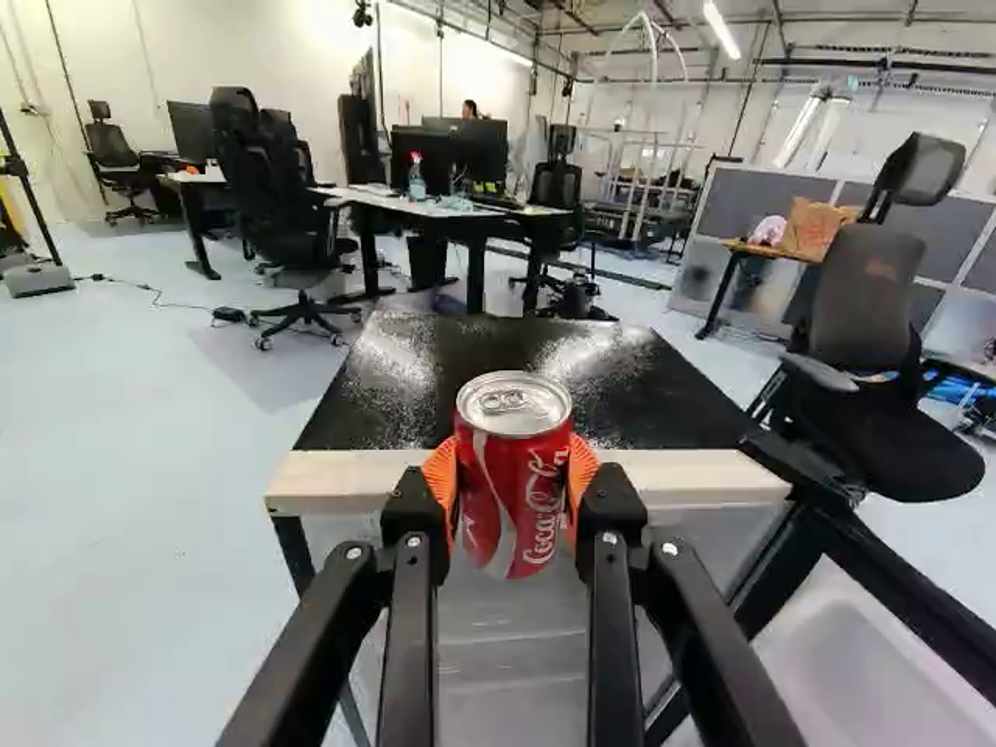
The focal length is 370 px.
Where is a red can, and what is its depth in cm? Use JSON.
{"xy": [514, 413], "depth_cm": 17.5}
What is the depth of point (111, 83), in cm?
374.3
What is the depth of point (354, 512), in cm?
27.7
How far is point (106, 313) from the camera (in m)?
2.317
